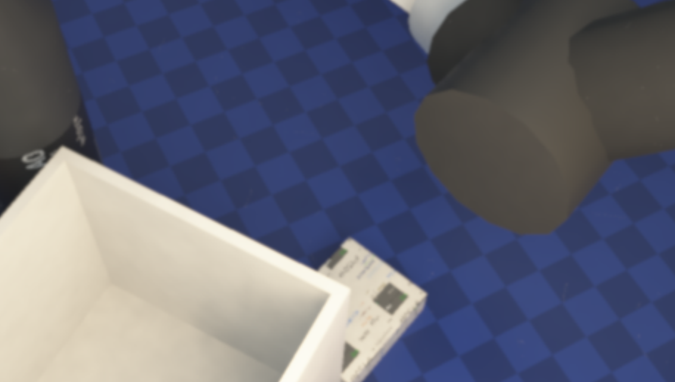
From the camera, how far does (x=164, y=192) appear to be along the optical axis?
2.474 ft

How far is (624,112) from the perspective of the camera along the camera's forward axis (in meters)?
0.482

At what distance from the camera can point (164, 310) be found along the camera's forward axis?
694 mm

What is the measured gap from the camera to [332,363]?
1.908ft

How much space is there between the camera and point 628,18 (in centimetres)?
49.2

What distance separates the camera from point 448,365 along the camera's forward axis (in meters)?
0.684

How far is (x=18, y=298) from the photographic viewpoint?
23.10 inches

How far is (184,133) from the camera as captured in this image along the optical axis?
786 mm
